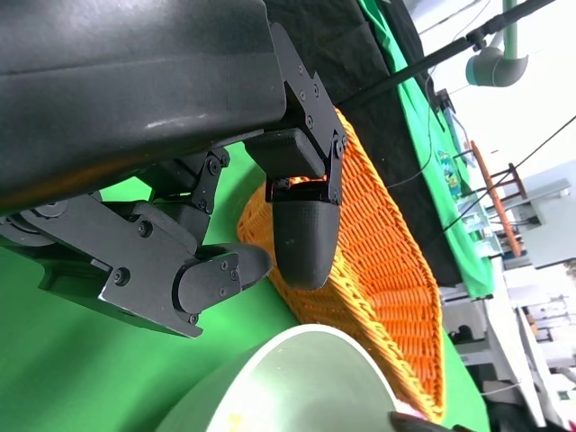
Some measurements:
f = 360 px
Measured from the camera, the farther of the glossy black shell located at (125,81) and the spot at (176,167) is the spot at (176,167).
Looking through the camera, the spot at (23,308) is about 163 mm away.
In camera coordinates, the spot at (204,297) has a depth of 107 mm.
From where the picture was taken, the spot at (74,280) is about 84 mm away.
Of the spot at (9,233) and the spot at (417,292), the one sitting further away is the spot at (417,292).
